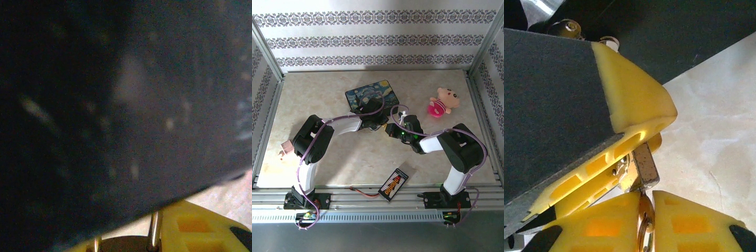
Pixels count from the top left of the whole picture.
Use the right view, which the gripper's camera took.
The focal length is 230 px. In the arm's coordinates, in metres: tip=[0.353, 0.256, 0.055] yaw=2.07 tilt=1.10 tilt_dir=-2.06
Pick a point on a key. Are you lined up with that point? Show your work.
Key: pixel (646, 210)
Spot straight below the gripper: (644, 201)
Gap right in the picture ≈ 0.005 m
Gap up in the picture ≈ -0.004 m
Picture right, in the arm's axes = (cos(yaw), sin(yaw)) = (cos(2.07), sin(2.07)) = (-0.479, 0.878)
Picture up, in the arm's axes = (-sin(yaw), cos(yaw)) = (-0.878, -0.479)
Move = gap right × picture right + gap up × picture up = 0.005 × (-0.479, 0.878) + (-0.004) × (-0.878, -0.479) = (0.001, 0.006) m
Target = tip + move = (0.353, 0.256) + (0.001, 0.006) = (0.354, 0.262) m
Distance to move = √(0.001² + 0.006²) = 0.006 m
Lined up (within 0.02 m)? 0.006 < 0.02, so yes
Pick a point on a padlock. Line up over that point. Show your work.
Padlock: pixel (647, 168)
Spot straight below the gripper: (644, 201)
Gap right in the picture ≈ 0.012 m
Gap up in the picture ≈ 0.011 m
Picture right, in the arm's axes = (cos(yaw), sin(yaw)) = (cos(2.07), sin(2.07)) = (-0.479, 0.878)
Picture up, in the arm's axes = (-sin(yaw), cos(yaw)) = (-0.878, -0.479)
Move = gap right × picture right + gap up × picture up = 0.012 × (-0.479, 0.878) + 0.011 × (-0.878, -0.479) = (-0.015, 0.005) m
Target = tip + move = (0.353, 0.256) + (-0.015, 0.005) = (0.338, 0.261) m
Distance to move = √((-0.015)² + 0.005²) = 0.016 m
Already lined up (within 0.02 m)? 0.016 < 0.02, so yes
